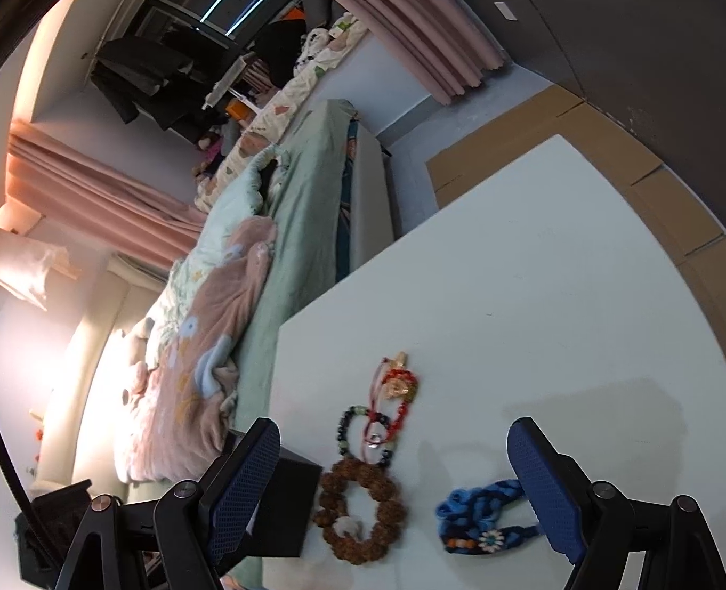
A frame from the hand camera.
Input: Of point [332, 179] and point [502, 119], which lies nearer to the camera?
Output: point [332, 179]
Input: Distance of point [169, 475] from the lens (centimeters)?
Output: 50.5 cm
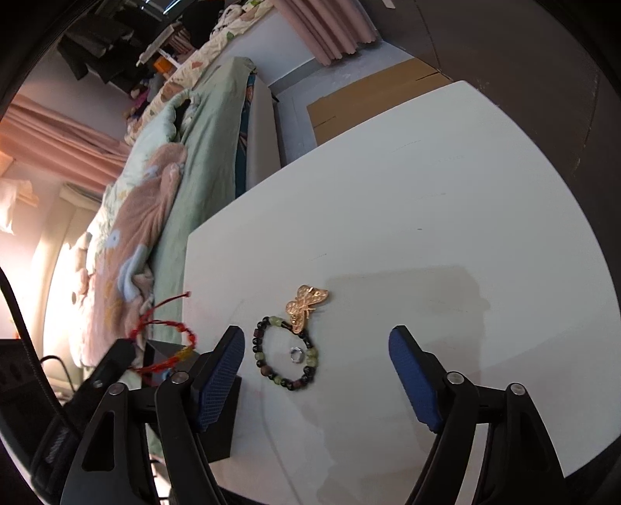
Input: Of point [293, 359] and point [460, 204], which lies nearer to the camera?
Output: point [460, 204]
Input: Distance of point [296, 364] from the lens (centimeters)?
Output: 18.0 cm
